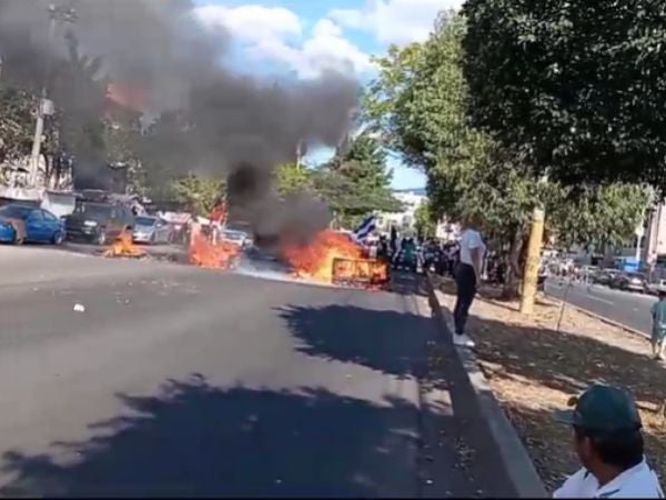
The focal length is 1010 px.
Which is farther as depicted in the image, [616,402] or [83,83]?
[83,83]

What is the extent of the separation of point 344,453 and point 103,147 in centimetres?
3076

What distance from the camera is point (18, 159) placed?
141 ft

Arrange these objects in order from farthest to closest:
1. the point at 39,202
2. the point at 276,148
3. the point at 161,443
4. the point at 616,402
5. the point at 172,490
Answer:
the point at 39,202 → the point at 276,148 → the point at 161,443 → the point at 616,402 → the point at 172,490

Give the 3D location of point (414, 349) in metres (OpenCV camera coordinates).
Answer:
(0.97, 1.18, 11.88)

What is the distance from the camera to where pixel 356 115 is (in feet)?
94.3

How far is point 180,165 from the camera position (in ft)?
86.4

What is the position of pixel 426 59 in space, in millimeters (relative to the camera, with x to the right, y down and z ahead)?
(2824, -5732, 30191)

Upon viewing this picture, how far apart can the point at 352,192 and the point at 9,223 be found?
22.2 meters

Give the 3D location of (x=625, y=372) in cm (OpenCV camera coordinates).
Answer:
(355, 149, 1207)

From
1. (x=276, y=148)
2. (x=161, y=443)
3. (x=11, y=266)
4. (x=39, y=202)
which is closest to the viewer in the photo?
(x=161, y=443)

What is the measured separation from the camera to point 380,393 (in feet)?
27.2

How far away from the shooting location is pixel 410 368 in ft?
33.4

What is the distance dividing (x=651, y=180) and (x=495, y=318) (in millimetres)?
8687

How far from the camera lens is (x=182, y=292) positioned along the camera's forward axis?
671 inches

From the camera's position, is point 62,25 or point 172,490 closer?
point 172,490

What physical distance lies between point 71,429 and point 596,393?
3.91m

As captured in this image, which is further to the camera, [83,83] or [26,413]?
[83,83]

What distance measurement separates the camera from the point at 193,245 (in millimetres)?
30179

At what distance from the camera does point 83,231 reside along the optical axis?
34.6m

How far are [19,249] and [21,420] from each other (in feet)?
69.7

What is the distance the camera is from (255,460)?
16.4ft

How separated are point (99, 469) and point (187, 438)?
11.5 ft
